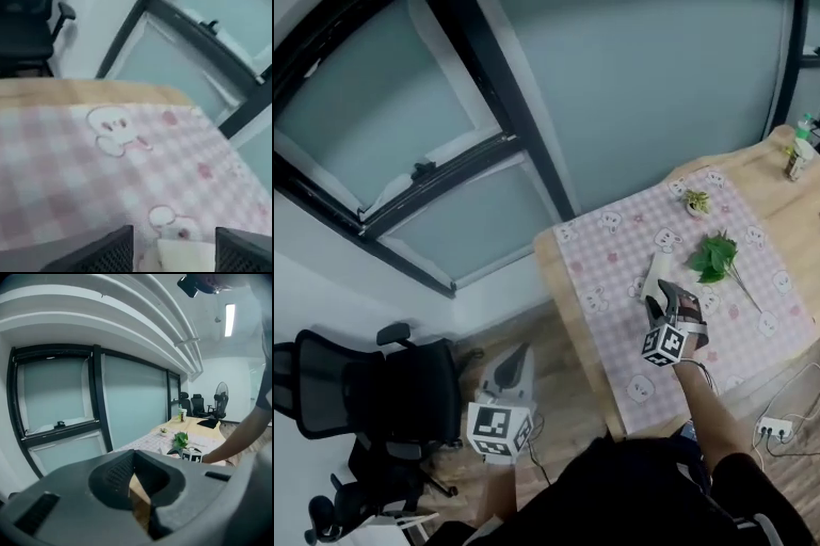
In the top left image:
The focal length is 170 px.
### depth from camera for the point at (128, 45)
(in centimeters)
about 112.6 cm

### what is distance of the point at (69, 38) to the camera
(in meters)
about 1.000 m

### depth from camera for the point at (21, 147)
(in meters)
about 0.157 m

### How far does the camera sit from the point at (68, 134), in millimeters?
about 193 mm

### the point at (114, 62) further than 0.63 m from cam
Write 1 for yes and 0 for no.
1

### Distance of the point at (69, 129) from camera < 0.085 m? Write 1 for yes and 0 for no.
0

